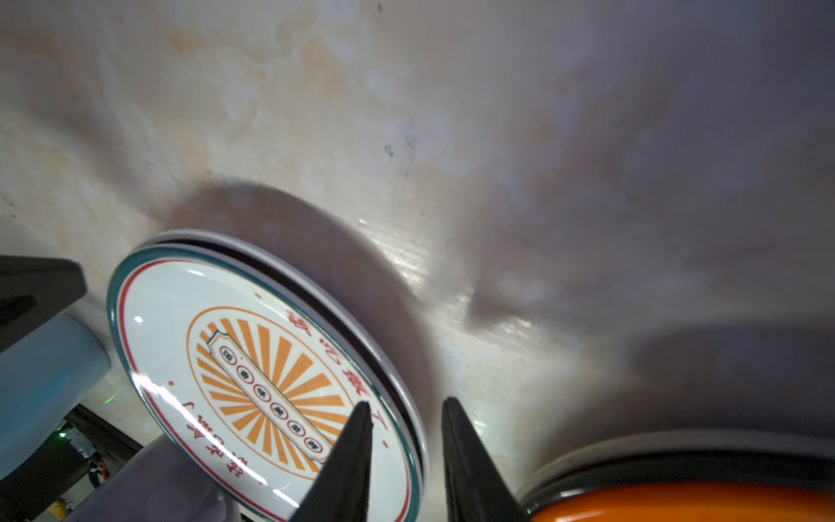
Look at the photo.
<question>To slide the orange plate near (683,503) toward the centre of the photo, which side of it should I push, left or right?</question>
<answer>right</answer>
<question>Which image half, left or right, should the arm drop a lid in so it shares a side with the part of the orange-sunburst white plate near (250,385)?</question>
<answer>left</answer>
